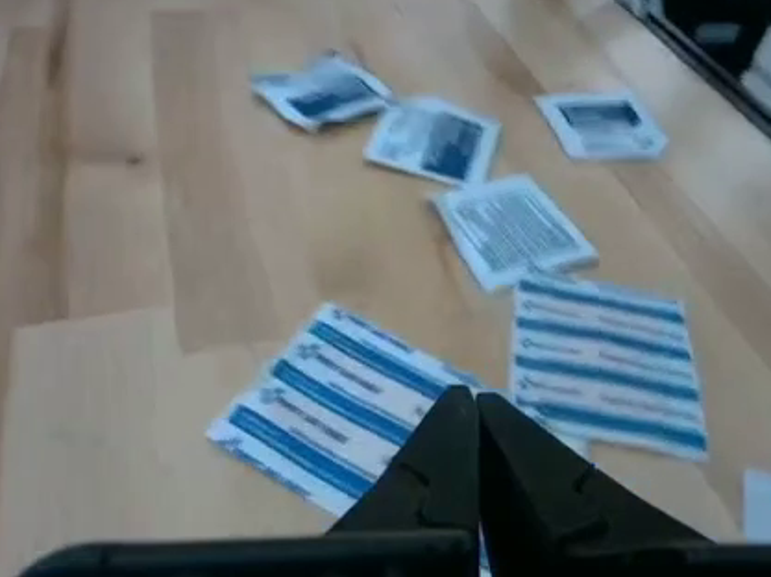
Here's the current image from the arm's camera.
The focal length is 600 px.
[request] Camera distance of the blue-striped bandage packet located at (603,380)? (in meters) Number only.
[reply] 0.184
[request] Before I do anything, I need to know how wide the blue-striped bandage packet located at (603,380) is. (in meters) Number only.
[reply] 0.059
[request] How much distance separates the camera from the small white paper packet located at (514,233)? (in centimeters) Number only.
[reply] 22.2
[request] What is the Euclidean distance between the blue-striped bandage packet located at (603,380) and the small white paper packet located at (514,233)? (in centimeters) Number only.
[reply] 6.6
